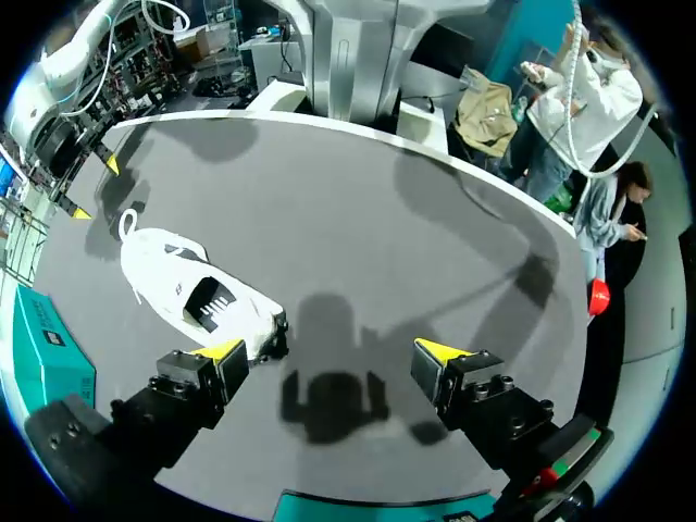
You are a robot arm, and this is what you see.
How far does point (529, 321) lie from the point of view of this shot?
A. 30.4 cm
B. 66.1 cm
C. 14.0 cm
A
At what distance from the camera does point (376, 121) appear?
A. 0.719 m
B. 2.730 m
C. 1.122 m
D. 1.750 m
A
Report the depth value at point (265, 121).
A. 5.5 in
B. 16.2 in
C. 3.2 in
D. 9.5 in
B
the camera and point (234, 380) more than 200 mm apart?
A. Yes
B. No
B
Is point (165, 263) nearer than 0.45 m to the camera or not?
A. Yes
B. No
A
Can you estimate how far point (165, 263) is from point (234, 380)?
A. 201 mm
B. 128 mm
A
